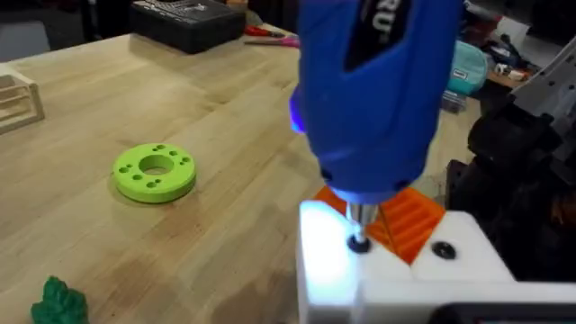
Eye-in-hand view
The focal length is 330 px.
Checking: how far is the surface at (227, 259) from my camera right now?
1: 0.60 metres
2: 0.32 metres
2
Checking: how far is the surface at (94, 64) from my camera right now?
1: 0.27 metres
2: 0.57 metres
2
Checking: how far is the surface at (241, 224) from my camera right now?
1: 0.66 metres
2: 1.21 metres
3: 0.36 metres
3
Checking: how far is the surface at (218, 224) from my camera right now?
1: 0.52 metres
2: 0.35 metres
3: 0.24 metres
2
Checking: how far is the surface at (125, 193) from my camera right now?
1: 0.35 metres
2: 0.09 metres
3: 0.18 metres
1
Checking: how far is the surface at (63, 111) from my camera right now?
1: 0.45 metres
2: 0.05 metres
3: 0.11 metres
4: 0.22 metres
1
